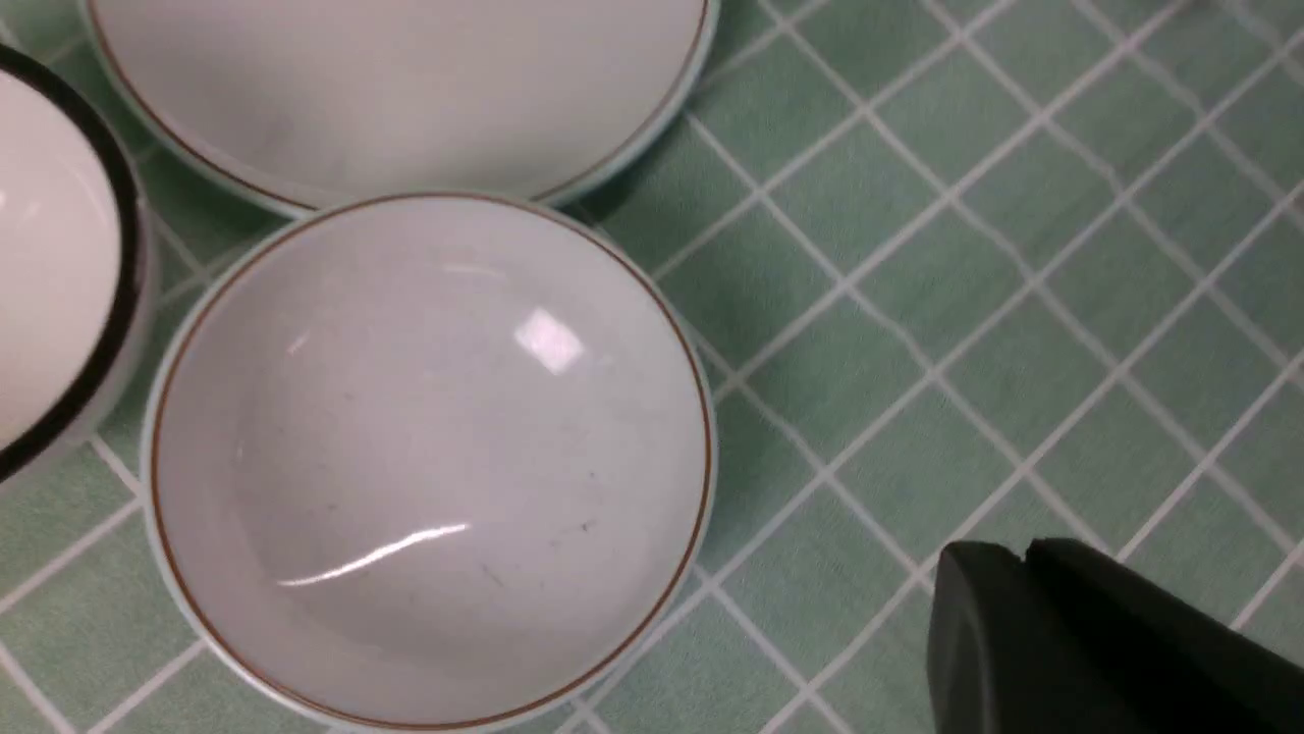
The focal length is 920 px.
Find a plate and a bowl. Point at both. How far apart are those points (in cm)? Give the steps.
Plate: pixel (397, 92), depth ≈ 27.7 cm
Bowl: pixel (428, 459), depth ≈ 26.1 cm
Gap across the image ≈ 11.0 cm
Depth gap = 27.7 - 26.1 = 1.6 cm
Total distance = sqrt(gap across the image^2 + depth gap^2) = sqrt(11.0^2 + 1.6^2) = 11.1 cm
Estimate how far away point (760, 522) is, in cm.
27.2
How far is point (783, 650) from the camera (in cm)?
26.3
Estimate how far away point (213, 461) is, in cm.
24.3
